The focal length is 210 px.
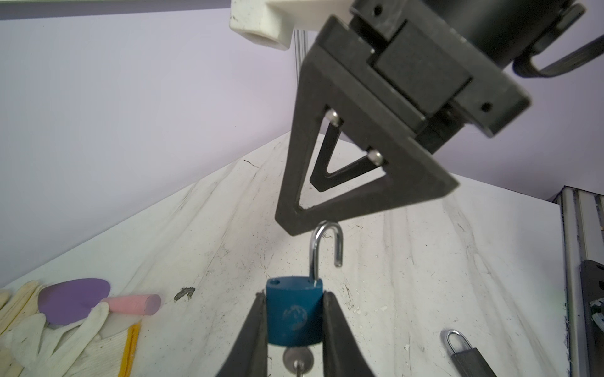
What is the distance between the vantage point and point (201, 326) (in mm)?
304

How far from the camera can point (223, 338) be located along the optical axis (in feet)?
0.952

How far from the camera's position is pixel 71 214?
1.431ft

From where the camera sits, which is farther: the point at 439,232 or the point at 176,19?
the point at 176,19

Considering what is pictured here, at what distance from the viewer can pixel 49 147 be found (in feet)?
1.256

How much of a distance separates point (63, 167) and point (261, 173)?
39.6 centimetres

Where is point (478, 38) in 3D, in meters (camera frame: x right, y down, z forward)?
(0.068, -0.051, 0.079)

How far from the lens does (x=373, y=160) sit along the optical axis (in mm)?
79

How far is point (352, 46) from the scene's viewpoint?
0.069m

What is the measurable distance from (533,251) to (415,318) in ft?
0.816

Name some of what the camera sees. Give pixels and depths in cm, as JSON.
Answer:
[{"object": "blue padlock", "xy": [294, 319], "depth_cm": 8.5}, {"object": "small key", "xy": [298, 357], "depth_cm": 8.6}]

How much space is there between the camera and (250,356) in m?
0.062

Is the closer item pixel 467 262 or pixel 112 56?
pixel 467 262

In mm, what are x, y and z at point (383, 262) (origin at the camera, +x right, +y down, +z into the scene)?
(145, 122, 357)

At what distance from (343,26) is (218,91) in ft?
1.918

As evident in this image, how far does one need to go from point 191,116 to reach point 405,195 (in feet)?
1.910

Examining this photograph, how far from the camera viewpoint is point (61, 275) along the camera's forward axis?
0.387m

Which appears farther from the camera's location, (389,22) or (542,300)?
(542,300)
